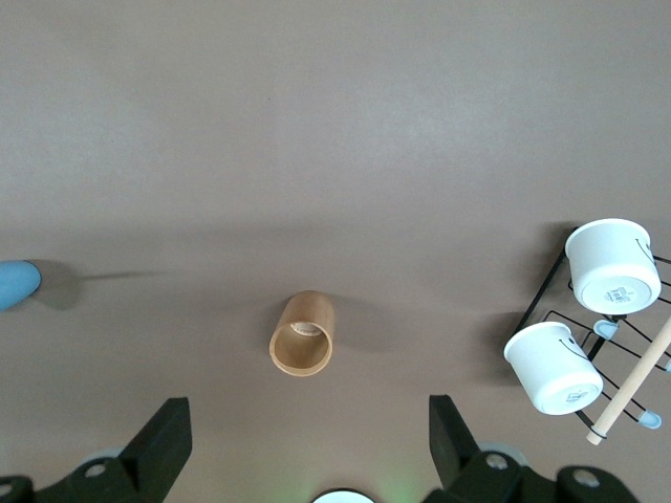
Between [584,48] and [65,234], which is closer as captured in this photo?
[584,48]

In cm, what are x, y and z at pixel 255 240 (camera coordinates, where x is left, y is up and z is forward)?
(12.8, 2.0, 63.0)

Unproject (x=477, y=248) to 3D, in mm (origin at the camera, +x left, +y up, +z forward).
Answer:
(-214, 7, 621)

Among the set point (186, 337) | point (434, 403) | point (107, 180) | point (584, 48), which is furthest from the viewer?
point (186, 337)

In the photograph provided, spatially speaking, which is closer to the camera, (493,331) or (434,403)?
(434,403)

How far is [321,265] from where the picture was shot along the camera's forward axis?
2.084 ft

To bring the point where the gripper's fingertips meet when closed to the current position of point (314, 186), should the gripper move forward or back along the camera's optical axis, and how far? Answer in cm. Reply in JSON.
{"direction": "forward", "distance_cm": 44.5}

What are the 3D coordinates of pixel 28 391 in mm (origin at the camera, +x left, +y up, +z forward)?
(539, -241, 701)

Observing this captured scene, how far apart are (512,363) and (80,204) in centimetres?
68.7

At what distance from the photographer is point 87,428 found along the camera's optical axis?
713mm

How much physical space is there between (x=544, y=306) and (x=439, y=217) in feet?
0.72

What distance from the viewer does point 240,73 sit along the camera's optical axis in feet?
1.90

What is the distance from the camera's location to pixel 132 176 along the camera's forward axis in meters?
0.62

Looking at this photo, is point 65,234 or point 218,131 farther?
point 65,234

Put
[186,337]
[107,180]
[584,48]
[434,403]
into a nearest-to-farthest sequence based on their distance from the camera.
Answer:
1. [434,403]
2. [584,48]
3. [107,180]
4. [186,337]

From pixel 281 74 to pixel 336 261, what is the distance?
28.4 cm

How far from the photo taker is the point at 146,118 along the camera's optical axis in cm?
59.7

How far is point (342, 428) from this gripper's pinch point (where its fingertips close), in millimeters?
584

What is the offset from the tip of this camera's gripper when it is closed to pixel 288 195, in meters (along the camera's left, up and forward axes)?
(0.063, 0.147, 0.450)

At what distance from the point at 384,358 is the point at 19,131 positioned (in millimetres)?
664

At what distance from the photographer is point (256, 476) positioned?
2.369ft

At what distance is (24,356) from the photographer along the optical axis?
68.7 centimetres

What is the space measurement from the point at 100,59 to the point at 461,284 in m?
0.63

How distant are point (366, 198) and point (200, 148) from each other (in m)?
0.26

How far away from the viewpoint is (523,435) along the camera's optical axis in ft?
2.25

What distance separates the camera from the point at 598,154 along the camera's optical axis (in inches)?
22.99

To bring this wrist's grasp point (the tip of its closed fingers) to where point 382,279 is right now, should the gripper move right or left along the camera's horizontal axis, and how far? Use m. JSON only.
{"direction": "right", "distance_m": 0.080}
